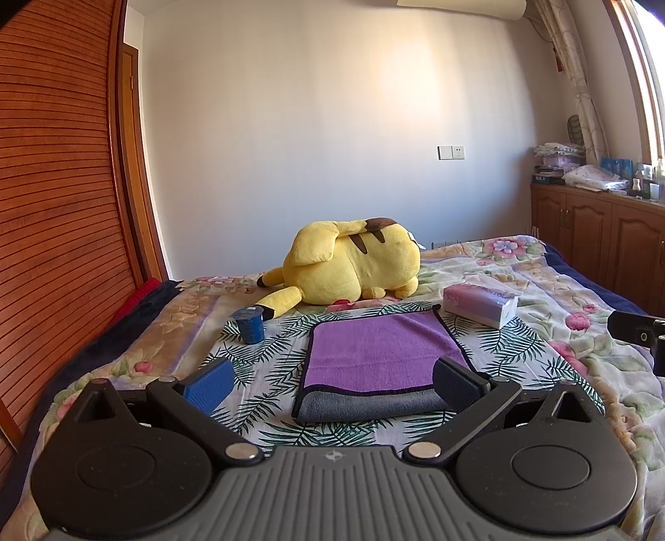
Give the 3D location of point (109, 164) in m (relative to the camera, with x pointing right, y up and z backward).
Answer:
(-0.707, 0.385, -0.717)

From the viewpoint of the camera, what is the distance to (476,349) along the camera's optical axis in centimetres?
51.3

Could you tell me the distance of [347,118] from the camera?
1574mm

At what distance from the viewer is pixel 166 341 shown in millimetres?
649

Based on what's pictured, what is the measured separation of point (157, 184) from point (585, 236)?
2.518 meters

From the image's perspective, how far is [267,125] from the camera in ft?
5.179

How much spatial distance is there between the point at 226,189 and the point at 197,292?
993 millimetres

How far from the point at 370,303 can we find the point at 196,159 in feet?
4.905

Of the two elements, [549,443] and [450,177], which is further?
[450,177]

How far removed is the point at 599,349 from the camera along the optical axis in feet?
1.431

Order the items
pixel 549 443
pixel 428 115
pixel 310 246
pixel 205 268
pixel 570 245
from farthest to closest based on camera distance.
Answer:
pixel 205 268, pixel 428 115, pixel 570 245, pixel 310 246, pixel 549 443

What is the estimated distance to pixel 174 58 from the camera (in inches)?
54.06

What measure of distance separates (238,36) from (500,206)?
6.435 feet

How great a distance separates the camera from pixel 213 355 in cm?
58.2

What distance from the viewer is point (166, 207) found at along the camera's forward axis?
1.719 m

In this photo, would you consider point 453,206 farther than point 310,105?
Yes

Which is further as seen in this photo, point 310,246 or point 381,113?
point 381,113

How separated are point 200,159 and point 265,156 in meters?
0.417

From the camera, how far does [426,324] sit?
0.613m

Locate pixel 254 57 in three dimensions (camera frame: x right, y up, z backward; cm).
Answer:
(-48.8, 137.4, -141.9)

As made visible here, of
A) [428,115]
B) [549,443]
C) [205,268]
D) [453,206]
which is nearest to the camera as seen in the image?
[549,443]

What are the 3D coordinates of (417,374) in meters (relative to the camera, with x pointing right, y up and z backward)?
(0.128, -0.137, -0.470)

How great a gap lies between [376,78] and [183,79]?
119.1cm
